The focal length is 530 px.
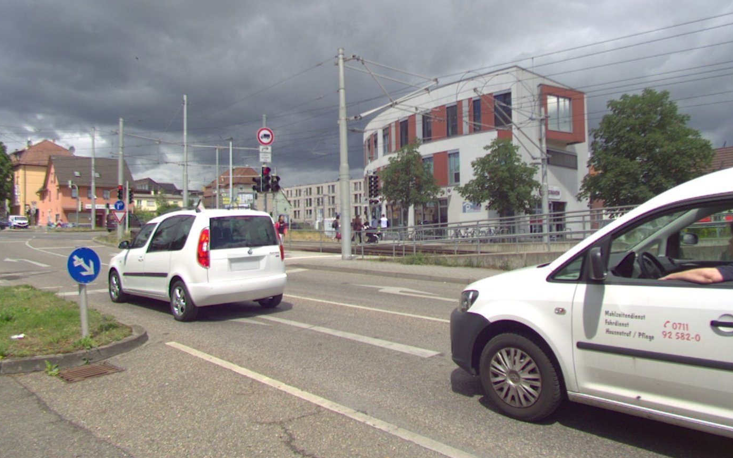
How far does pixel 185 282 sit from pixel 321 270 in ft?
23.4

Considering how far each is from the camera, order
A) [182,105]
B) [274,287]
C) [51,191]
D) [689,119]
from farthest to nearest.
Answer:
[51,191] → [182,105] → [689,119] → [274,287]

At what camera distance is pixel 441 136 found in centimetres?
4563

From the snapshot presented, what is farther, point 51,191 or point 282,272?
point 51,191

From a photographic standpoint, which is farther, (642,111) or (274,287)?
(642,111)

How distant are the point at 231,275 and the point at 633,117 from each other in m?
28.6

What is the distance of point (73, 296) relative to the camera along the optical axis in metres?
11.4

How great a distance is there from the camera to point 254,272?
779 cm

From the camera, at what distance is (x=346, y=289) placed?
11521mm

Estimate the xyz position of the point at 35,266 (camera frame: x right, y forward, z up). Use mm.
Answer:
(-12211, 19394, -1343)

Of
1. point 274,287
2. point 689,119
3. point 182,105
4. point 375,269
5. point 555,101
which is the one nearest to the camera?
point 274,287

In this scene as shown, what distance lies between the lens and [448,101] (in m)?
44.8

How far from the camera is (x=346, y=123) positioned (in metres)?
17.4

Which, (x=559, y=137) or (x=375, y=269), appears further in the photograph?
(x=559, y=137)

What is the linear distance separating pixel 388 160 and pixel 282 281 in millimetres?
45800

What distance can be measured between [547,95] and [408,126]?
1301cm

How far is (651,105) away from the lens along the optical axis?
29.3 metres

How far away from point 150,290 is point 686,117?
30.1 metres

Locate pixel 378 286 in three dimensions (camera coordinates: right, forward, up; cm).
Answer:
(28, 1197, -125)

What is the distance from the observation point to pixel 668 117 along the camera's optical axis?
2932cm

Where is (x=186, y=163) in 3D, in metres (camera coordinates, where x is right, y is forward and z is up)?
(-13.87, 40.37, 4.91)

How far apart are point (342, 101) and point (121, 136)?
19.1 metres

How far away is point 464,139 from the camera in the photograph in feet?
143
